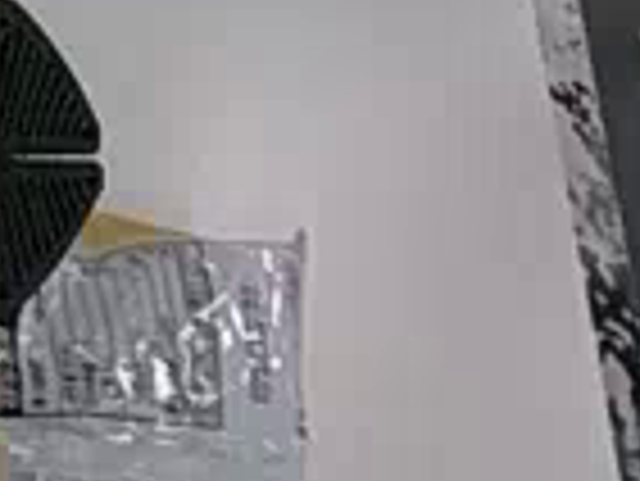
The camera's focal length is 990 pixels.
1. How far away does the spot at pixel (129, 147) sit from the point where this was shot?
Around 36.7 cm.
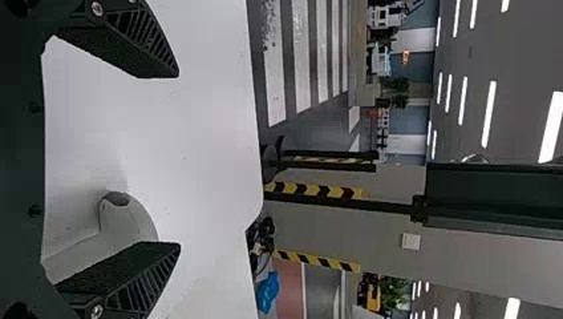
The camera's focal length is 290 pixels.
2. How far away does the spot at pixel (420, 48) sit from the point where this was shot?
Around 1216.5 cm.
